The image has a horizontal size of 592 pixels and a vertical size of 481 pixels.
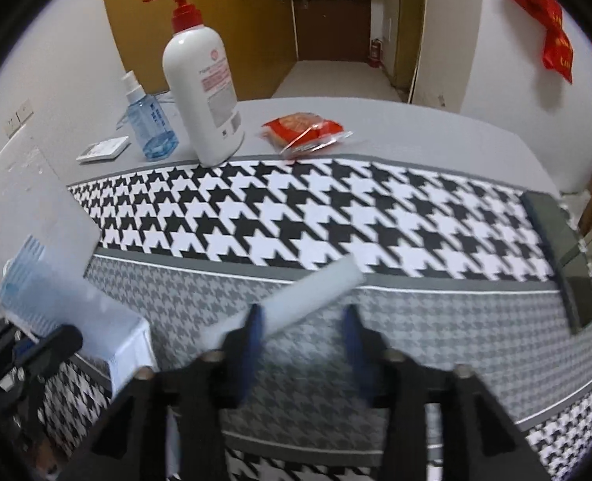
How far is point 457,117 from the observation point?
0.881ft

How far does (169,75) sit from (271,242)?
6.71 inches

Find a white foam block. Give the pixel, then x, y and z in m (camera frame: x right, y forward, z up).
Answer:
(302, 296), at (0.004, 0.137, -0.032)

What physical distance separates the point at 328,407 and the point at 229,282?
0.103 meters

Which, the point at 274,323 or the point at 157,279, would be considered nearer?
the point at 274,323

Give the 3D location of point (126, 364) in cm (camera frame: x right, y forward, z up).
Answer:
(-9.6, 9.6, -6.8)

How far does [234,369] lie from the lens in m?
0.074

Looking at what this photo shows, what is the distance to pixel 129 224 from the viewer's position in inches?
8.07

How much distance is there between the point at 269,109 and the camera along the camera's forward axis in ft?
0.969

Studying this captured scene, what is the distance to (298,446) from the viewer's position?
0.096 meters

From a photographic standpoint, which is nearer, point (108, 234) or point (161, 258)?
point (161, 258)

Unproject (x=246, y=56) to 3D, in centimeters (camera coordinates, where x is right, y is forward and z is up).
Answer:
(-36.5, 133.8, 133.8)

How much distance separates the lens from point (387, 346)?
0.275ft

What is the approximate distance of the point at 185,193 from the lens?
0.711 ft

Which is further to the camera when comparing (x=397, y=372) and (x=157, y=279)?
(x=157, y=279)

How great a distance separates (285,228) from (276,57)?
2.600m

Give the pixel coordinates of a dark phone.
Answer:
(565, 256)

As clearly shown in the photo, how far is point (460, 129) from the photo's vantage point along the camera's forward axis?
24.9 centimetres

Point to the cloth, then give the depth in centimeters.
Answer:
(342,217), 18.0 centimeters

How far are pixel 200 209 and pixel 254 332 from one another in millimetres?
137
